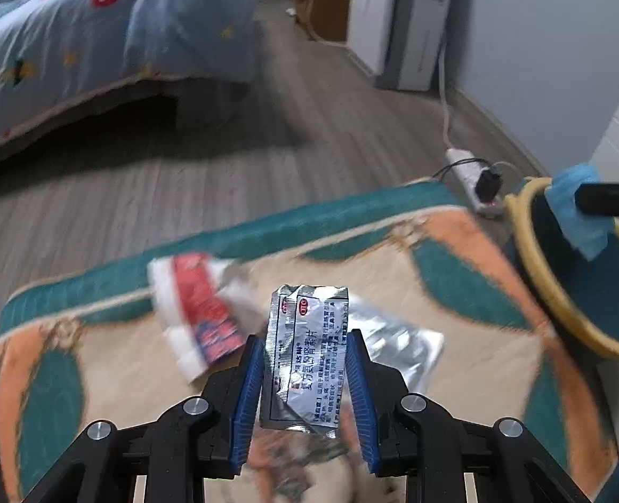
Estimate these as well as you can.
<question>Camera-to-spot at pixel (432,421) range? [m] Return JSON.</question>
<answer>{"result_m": 0.068}</answer>
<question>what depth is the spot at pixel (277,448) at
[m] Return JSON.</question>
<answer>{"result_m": 0.192}</answer>
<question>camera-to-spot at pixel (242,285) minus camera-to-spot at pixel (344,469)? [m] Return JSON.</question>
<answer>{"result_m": 0.056}</answer>
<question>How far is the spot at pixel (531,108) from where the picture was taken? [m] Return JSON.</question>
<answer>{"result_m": 0.704}</answer>
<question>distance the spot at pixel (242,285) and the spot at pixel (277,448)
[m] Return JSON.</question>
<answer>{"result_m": 0.122}</answer>
